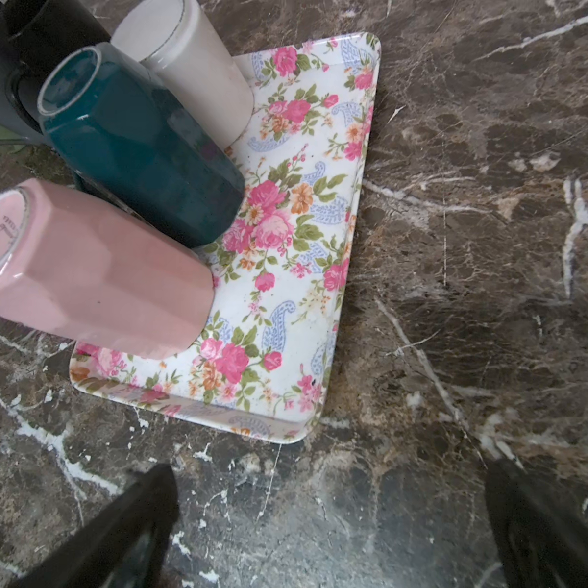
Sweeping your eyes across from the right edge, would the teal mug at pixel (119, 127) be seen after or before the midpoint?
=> after
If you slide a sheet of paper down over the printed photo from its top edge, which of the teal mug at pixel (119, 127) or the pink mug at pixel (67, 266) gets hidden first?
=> the teal mug
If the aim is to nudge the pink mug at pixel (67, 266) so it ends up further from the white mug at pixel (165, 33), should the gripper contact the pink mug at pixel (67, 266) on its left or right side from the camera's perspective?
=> right
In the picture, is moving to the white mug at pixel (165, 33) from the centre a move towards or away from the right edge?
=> away from
